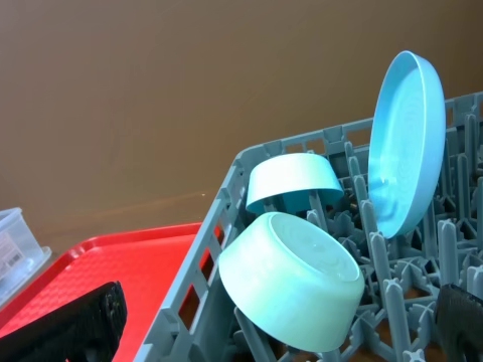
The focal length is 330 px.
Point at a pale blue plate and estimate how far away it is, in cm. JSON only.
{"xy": [408, 132], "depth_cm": 35.3}
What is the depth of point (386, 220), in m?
0.359
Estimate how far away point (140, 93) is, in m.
0.602
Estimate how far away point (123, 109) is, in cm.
62.0
